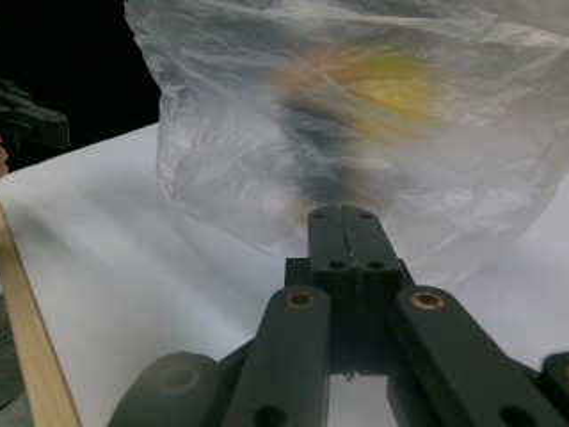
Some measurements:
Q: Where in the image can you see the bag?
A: (374, 116)
